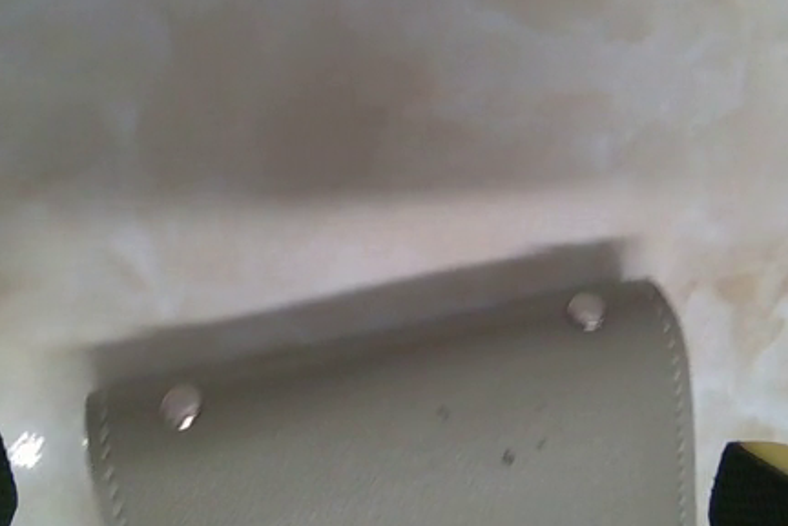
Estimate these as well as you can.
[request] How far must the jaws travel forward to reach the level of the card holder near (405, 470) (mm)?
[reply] 21mm
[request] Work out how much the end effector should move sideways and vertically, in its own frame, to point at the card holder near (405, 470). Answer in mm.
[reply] Right 7mm, then down 22mm
